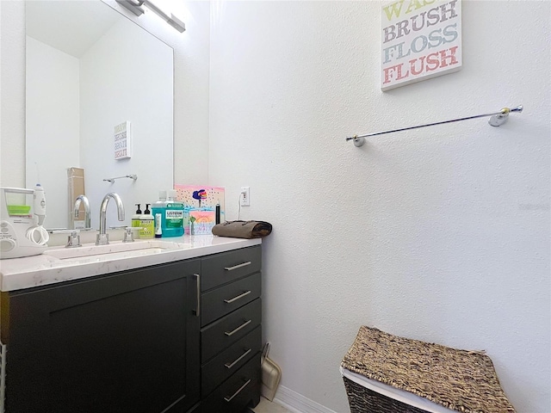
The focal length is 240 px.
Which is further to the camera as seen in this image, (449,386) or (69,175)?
(69,175)

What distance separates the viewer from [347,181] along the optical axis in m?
1.15

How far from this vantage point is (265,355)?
1409 millimetres

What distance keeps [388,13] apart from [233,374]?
172 cm

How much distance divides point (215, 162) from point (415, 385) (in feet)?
4.98

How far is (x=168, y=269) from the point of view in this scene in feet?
2.84

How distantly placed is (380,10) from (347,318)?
1.39 metres

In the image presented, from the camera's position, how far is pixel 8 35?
930mm

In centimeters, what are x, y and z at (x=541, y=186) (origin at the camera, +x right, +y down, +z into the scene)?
(86, -7, 79)

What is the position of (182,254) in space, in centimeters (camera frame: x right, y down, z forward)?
(-34, 18, 91)

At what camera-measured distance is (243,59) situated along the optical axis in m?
1.56

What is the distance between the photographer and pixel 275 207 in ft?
4.57

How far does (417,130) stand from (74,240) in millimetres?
1504

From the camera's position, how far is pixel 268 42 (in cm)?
144

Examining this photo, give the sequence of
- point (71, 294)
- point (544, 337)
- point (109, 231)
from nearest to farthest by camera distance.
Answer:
point (71, 294), point (544, 337), point (109, 231)

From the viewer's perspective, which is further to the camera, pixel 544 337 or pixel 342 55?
pixel 342 55

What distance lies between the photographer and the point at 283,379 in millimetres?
1351

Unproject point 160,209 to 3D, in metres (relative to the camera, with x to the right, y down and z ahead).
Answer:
(-0.64, 0.02, 1.36)

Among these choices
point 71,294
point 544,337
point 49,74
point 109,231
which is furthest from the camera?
point 109,231

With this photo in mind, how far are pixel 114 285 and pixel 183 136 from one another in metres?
1.10

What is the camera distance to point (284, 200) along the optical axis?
1354mm

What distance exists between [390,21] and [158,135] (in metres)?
1.30

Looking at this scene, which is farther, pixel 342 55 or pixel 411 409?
pixel 342 55
